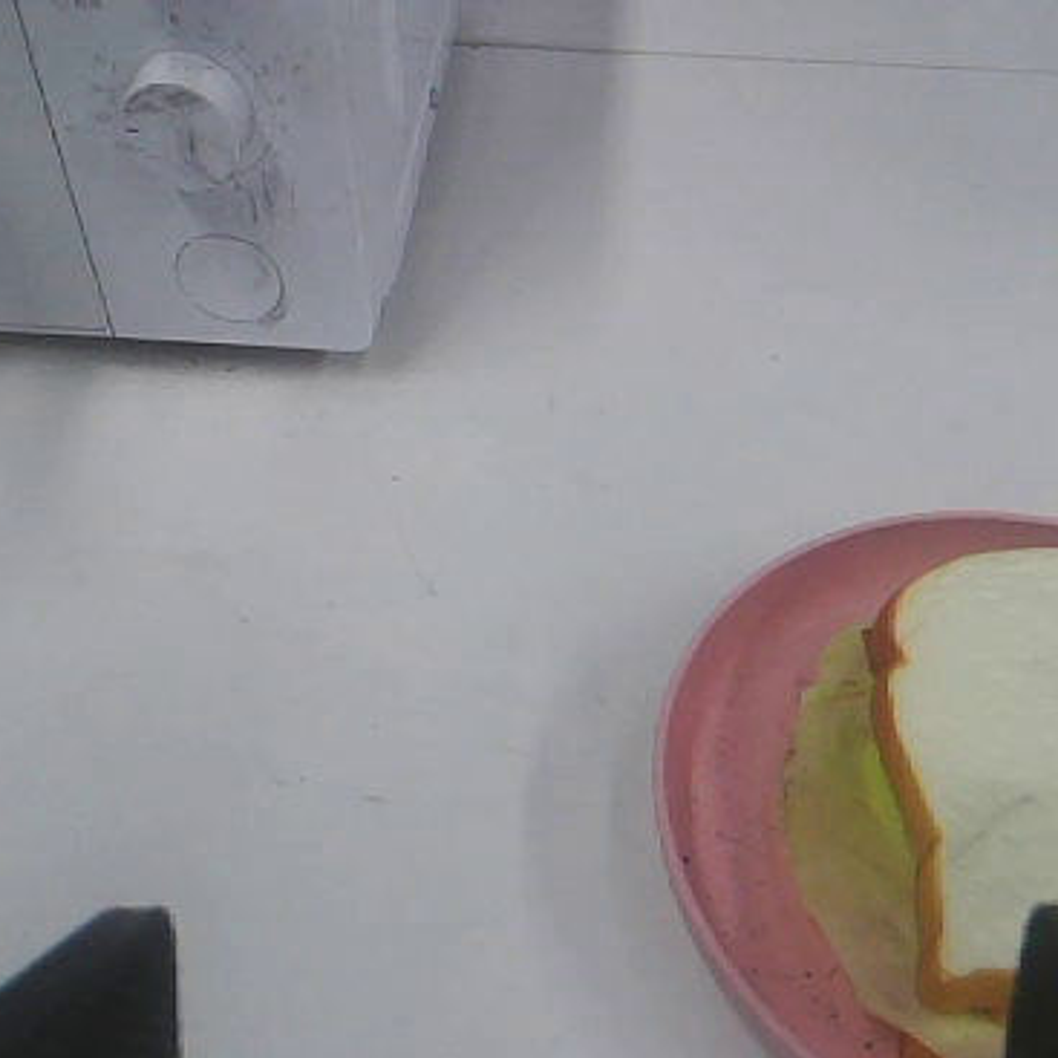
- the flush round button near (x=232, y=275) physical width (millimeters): 36
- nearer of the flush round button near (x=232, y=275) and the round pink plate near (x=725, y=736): round pink plate
